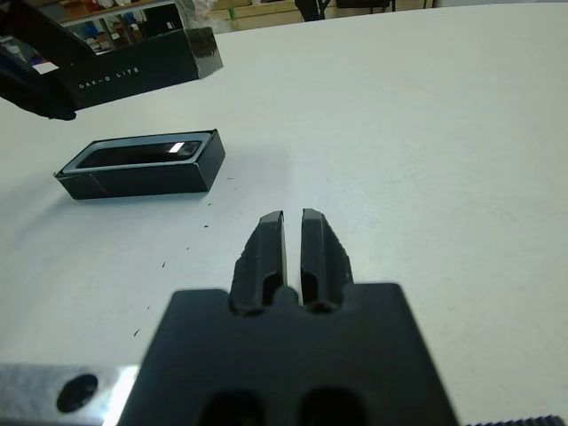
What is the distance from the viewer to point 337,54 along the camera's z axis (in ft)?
1.306

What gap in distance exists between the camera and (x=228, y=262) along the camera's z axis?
162 millimetres

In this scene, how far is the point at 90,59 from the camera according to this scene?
0.546ft

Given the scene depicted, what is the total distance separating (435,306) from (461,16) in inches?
23.35

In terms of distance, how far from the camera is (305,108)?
0.288 meters

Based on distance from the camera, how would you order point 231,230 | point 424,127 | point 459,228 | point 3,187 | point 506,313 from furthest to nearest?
1. point 3,187
2. point 424,127
3. point 231,230
4. point 459,228
5. point 506,313

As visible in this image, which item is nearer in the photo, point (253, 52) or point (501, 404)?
point (501, 404)

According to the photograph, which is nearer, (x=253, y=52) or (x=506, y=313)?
(x=506, y=313)

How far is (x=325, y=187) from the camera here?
0.639ft

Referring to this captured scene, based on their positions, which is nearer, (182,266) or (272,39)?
(182,266)

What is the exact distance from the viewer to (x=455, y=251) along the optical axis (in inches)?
5.69

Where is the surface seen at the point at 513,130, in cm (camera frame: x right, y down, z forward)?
(18.0, -7.9, 21.2)

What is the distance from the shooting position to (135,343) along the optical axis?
0.135m

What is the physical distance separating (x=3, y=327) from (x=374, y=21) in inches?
26.59

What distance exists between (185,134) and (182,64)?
0.071m

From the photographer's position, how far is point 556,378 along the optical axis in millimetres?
100

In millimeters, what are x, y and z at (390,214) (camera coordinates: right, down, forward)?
(62, -9, 169)

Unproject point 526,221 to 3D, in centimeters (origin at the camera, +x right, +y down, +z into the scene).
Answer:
(13.6, -0.4, 15.1)

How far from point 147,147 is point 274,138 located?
0.111 metres

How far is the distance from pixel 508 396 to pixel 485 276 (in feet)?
0.179

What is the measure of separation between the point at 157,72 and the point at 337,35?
423 millimetres

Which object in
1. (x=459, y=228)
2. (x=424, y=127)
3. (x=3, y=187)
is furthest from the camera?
(x=3, y=187)

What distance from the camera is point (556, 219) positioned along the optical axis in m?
0.149
